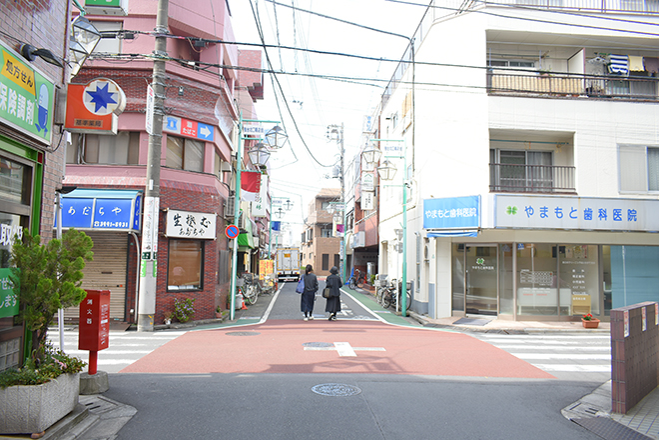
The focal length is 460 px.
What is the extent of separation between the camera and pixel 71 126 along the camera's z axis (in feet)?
22.4

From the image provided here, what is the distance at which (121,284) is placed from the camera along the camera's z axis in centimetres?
1434

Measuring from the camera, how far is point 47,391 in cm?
480

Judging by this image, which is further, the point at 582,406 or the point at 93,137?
the point at 93,137

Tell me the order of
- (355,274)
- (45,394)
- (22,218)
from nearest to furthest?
(45,394) < (22,218) < (355,274)

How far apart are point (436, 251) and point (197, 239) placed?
27.4ft

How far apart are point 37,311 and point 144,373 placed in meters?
3.16

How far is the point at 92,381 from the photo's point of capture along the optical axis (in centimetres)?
654

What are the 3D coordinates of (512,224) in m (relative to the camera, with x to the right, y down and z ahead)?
(5.92, 0.15, 14.91)

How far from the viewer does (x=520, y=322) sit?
15.6m

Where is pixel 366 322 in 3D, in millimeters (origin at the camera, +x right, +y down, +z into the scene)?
(1284, 3509, 15820)

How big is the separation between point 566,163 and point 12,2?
664 inches

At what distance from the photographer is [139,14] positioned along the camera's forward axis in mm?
14812

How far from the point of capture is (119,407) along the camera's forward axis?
596 cm

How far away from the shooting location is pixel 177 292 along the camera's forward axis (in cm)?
1455

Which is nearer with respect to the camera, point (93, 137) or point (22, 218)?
point (22, 218)

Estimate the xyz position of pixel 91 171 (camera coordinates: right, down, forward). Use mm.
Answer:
(-7507, -1527, 14547)

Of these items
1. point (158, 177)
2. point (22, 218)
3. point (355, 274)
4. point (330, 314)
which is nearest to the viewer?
point (22, 218)

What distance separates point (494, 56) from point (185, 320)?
47.4ft

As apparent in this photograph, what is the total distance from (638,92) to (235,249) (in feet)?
52.3

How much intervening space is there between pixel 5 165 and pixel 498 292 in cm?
1478

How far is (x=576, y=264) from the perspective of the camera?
16.2 meters
